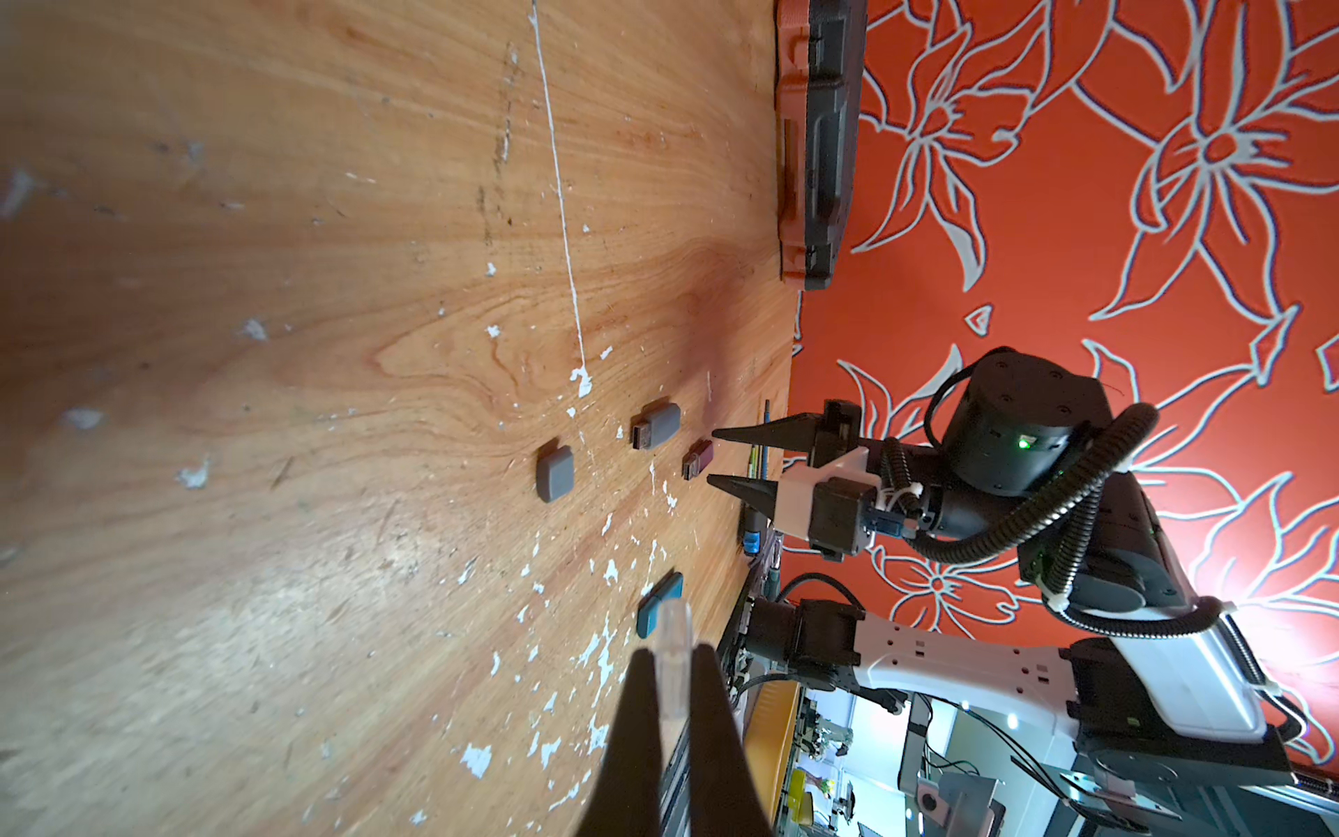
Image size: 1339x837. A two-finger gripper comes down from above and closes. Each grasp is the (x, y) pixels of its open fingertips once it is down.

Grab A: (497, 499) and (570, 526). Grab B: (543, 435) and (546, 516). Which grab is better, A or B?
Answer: B

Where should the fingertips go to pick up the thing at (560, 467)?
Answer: [[513, 455], [582, 488]]

